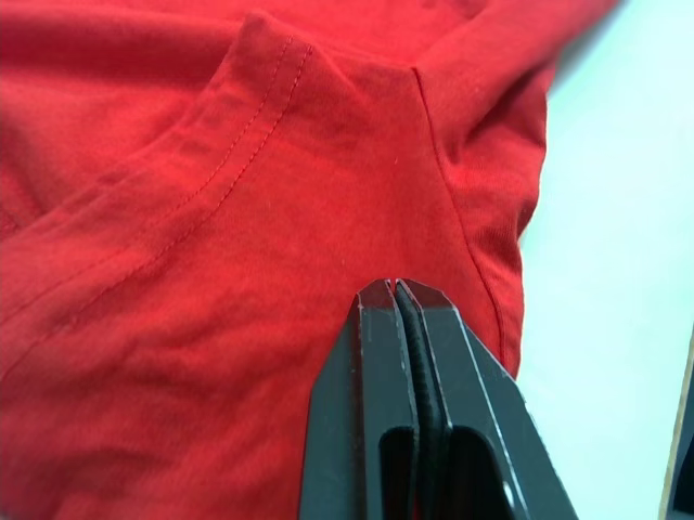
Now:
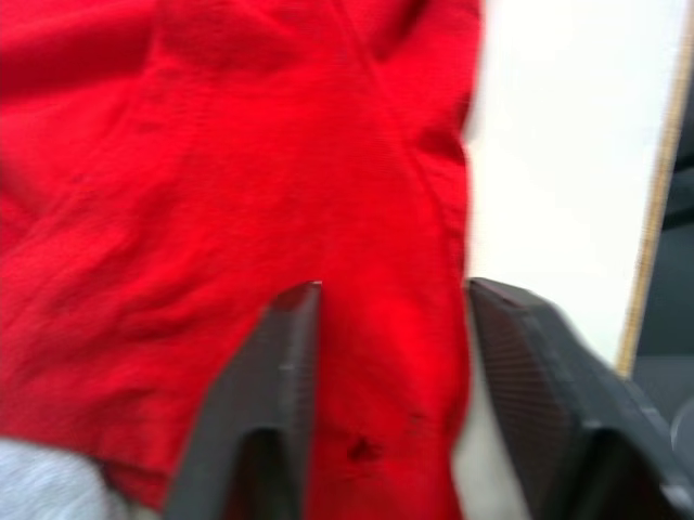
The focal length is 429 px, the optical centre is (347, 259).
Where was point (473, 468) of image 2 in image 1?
out of view
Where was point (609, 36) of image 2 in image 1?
[648, 189]
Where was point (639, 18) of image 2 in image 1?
[672, 182]
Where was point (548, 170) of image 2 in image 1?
[590, 299]
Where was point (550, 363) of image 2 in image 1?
on the gripper
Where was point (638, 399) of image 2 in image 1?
on the gripper
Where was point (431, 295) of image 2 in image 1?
hidden
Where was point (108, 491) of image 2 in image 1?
out of view
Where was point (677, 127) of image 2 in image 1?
out of view
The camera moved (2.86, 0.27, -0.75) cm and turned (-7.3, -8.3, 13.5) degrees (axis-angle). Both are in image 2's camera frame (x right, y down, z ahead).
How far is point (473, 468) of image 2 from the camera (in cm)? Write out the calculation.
Match in image 1: out of view, so can't triangulate
Depth ~ 9.3 cm
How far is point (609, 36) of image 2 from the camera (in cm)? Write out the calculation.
Match in image 1: (648, 189)
Lens distortion: small
With the camera's turn undone = (648, 189) rotated by (7.3, 8.3, -13.5) degrees = (731, 30)
Disparity in x = 731 - 609 = 122 px
Pixels from centre = 731 - 347 = 384 px
Depth = (focal length * move right - pixels from centre * move ahead) / disparity = (429 * 2.86 - 384 * (-0.75)) / 122 = (1226.94 - (-288)) / 122 = 1514.94 / 122 = 12.4 cm
